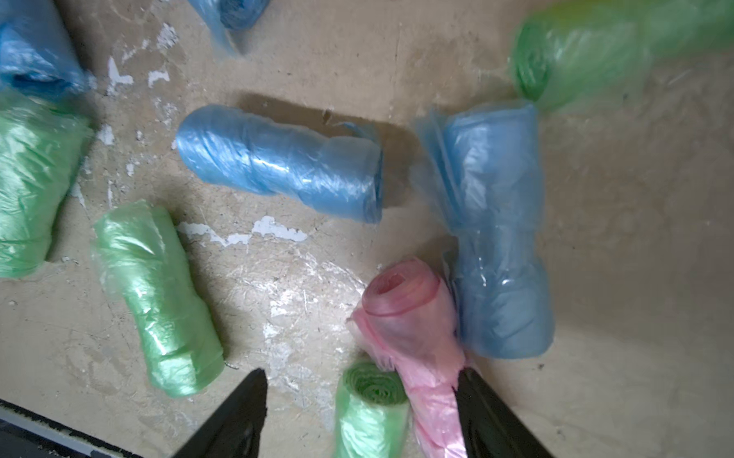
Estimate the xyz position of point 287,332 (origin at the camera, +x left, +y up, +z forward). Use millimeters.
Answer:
(51, -61, 175)

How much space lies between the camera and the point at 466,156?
0.378 feet

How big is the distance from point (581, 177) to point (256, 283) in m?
0.188

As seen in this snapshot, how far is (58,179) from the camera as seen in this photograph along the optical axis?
0.564 feet

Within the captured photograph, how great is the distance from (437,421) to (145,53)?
0.255 meters

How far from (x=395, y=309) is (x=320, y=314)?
0.067 m

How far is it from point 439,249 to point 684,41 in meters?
0.118

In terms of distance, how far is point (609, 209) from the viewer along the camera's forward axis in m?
0.138

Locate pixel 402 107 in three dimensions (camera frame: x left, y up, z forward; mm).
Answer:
(-19, 61, 148)

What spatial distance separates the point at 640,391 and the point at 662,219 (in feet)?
0.272

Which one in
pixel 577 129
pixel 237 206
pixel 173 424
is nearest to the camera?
pixel 577 129

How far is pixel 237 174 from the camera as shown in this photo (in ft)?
0.433

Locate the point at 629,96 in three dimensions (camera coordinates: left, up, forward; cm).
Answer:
(-12.3, 5.8, 13.2)

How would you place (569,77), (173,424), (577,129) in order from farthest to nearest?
(173,424), (577,129), (569,77)

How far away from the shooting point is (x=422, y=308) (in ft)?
0.384

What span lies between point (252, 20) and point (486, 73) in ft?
0.423

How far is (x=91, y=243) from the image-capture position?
0.192m

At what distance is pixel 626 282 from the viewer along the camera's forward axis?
0.141 meters

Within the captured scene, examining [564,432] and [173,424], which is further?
[173,424]

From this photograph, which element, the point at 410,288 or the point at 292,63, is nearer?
the point at 410,288

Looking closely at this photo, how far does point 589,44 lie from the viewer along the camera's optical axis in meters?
0.102

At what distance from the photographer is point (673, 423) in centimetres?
14.5
